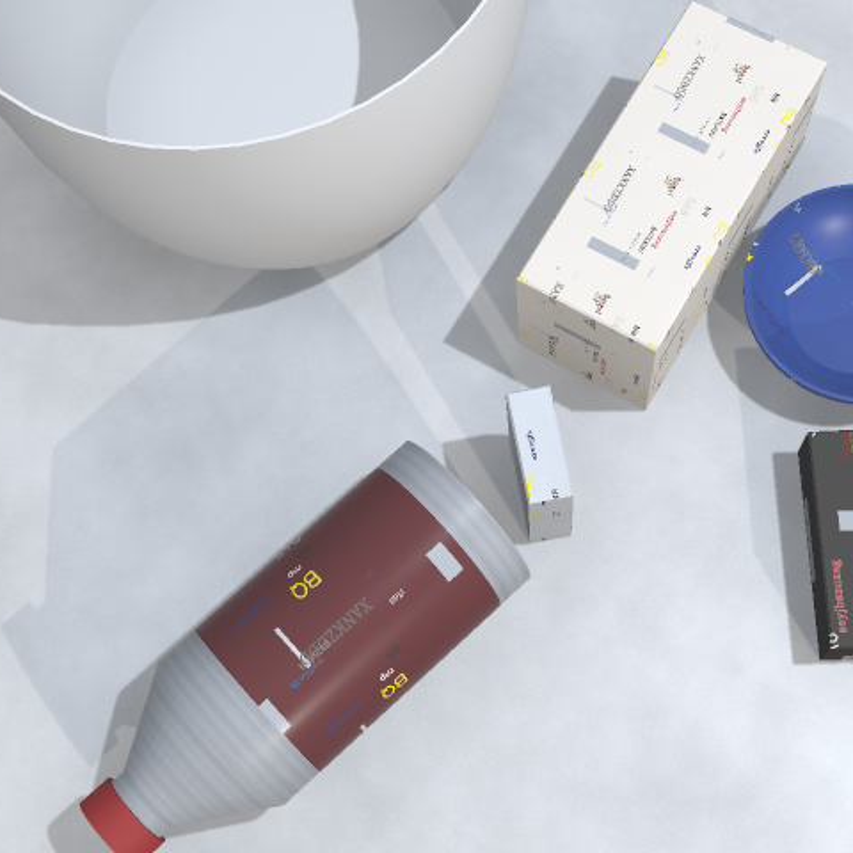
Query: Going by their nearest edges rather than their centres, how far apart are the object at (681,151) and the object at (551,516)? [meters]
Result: 0.027 m
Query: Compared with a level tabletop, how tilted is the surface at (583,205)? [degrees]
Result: 0 degrees
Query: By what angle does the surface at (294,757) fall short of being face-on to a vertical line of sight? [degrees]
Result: 57 degrees
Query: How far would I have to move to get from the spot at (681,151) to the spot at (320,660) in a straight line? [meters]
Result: 0.227 m
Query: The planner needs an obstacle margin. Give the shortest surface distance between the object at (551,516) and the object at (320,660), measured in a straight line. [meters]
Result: 0.014 m
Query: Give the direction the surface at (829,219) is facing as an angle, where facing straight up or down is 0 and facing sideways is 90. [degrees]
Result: 48 degrees
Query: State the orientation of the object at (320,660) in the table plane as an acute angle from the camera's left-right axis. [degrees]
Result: 42 degrees
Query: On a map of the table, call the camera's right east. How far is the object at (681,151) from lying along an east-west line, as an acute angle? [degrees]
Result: 59 degrees
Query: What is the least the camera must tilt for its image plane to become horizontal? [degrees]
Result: 19 degrees
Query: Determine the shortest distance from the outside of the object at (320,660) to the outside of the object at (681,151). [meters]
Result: 0.068 m
